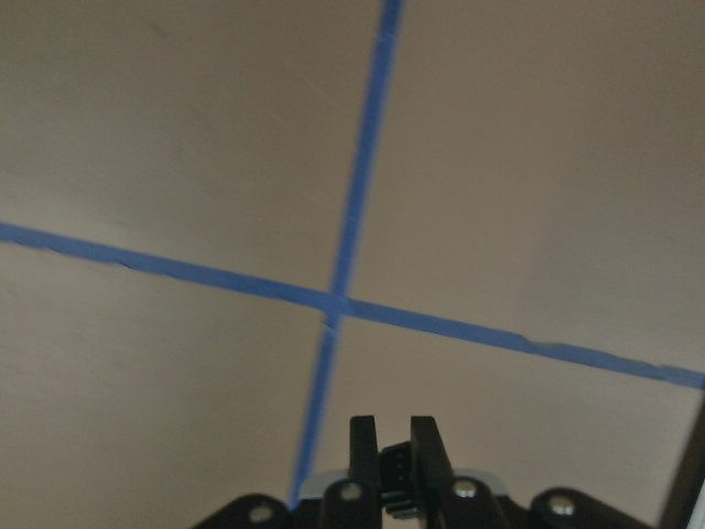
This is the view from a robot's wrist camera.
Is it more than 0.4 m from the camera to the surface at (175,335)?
No.

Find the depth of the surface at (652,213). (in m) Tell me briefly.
About 0.274 m from the camera.

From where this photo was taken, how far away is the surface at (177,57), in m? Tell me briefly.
0.251 m or so.

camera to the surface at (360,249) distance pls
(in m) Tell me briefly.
Looks like 0.274 m.

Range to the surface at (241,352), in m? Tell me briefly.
Depth: 0.286 m.

